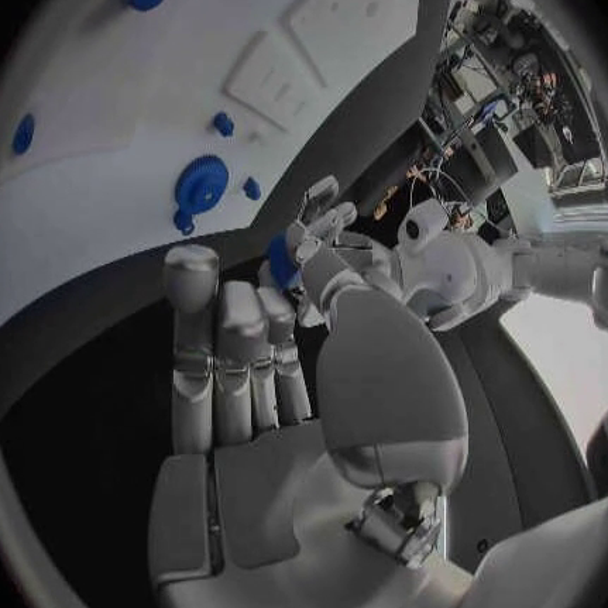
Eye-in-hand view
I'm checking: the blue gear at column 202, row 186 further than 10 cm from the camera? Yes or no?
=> yes
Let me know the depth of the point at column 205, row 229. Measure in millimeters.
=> 245 mm
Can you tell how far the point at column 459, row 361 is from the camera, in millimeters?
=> 1796 mm
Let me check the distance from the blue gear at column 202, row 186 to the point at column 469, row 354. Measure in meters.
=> 2.672 m
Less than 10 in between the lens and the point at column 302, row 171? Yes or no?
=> no
